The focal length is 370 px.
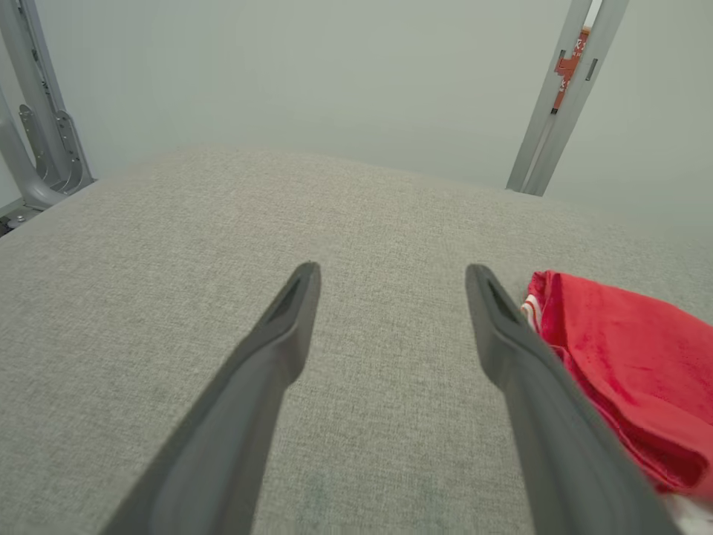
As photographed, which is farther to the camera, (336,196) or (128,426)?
(336,196)

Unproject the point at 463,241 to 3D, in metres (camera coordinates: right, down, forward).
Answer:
(0.092, -0.022, 0.304)

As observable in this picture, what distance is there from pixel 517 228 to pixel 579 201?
48.4 cm

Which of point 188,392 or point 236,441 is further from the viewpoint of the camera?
point 188,392

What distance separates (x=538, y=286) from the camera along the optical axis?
0.771 ft

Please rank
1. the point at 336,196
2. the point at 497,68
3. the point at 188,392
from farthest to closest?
the point at 497,68 > the point at 336,196 > the point at 188,392

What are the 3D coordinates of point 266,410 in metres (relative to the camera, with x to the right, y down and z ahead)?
(-0.017, 0.027, 0.069)

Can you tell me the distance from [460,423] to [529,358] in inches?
5.05

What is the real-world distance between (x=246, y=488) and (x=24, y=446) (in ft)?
0.552

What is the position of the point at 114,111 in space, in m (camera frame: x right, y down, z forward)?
(-0.518, -0.336, 0.784)

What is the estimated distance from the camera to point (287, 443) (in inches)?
6.78

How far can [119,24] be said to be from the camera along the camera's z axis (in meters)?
0.673

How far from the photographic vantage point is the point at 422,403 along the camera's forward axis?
0.190 metres

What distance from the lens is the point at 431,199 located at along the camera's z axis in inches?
14.36

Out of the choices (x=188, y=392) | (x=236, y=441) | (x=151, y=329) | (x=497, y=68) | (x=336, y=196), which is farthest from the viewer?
(x=497, y=68)

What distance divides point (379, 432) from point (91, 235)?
25.9cm

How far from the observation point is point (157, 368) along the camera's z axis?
0.196 metres

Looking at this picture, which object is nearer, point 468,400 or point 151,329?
point 468,400

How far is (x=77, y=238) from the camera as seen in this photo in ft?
0.916

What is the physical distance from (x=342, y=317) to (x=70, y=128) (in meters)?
0.927

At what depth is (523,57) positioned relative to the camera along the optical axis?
0.580 m

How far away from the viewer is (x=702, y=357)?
0.174 meters

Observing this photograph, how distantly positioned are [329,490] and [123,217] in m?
0.267
